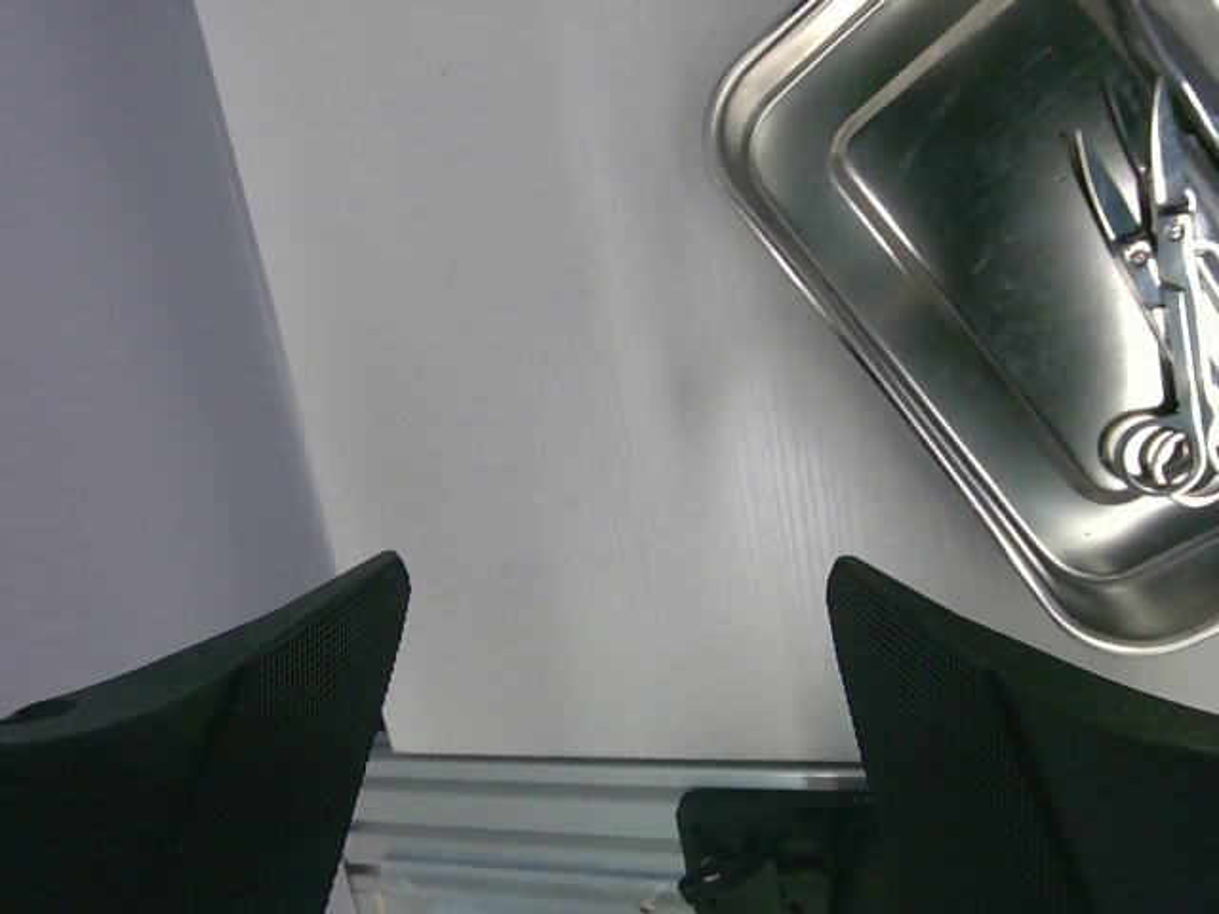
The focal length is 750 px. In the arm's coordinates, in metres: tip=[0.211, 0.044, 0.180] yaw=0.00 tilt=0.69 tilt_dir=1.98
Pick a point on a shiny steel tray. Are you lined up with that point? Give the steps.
Shiny steel tray: at (890, 151)
Going straight down, the gripper lands at: (748, 421)
Offset right in the image: about 0.047 m
Offset up in the image: about 0.101 m
Image right, in the arm's axes = (cos(yaw), sin(yaw)) = (cos(0.00), sin(0.00)) = (1.000, 0.000)
Image up, in the arm's axes = (-sin(yaw), cos(yaw)) = (0.000, 1.000)
Move = offset right * image right + offset up * image up = 0.047 * (1.000, 0.000) + 0.101 * (0.000, 1.000) = (0.047, 0.101) m
Goal = tip + move = (0.211, 0.044) + (0.047, 0.101) = (0.258, 0.145) m
Distance to move = sqrt(0.047^2 + 0.101^2) = 0.111 m
Lined up (within 0.02 m)? 0.111 >= 0.02, so no
